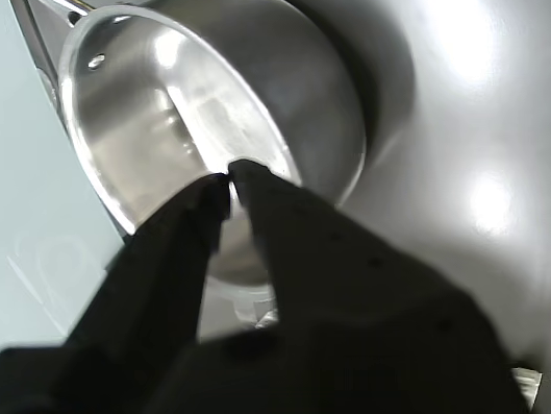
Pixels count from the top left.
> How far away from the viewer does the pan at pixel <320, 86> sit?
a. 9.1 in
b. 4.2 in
a
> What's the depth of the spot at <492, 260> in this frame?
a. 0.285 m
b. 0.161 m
a
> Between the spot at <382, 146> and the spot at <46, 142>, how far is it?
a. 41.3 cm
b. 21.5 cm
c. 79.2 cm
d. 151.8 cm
a
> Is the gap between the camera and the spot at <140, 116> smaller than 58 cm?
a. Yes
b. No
a
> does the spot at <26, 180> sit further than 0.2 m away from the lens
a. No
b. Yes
b
